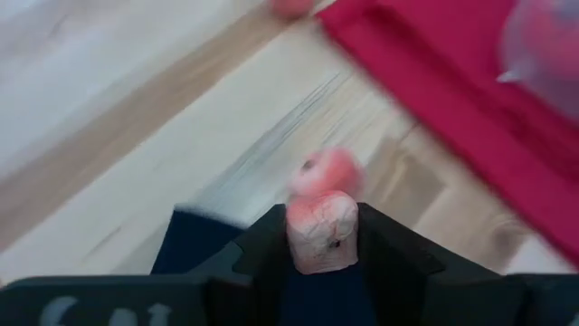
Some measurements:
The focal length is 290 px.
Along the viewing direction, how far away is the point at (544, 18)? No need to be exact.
It's about 5 inches away.
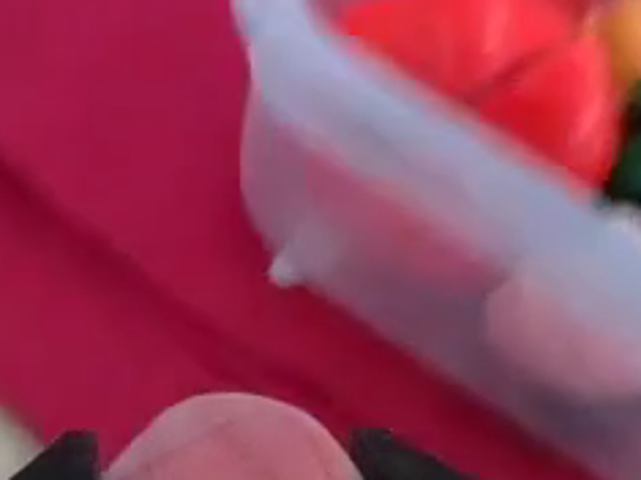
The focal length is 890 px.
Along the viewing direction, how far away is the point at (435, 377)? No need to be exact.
It's about 7 inches away.
